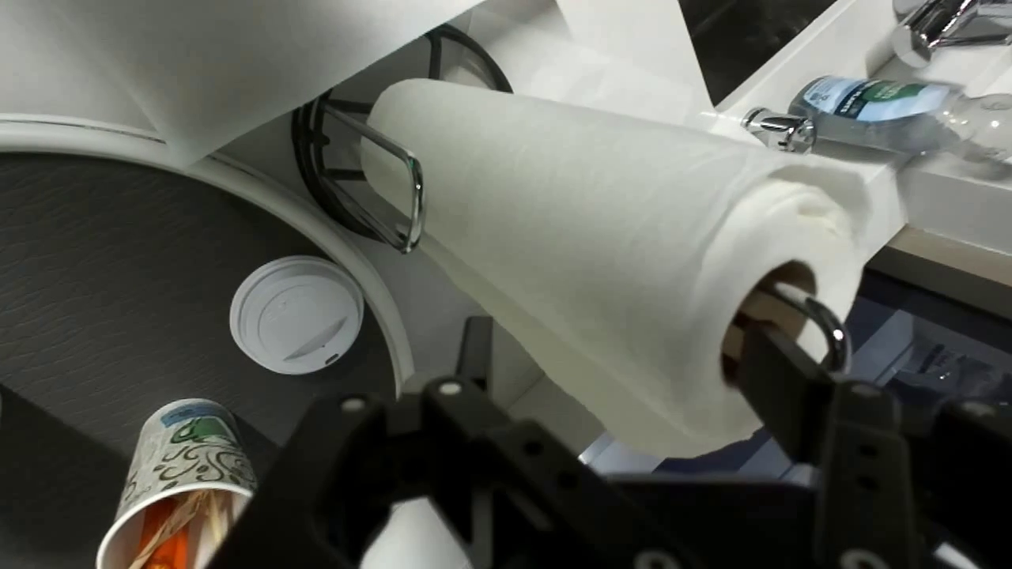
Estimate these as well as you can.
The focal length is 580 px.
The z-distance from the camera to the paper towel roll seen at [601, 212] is 19.5 cm.
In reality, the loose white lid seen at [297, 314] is 8.8 cm wide.
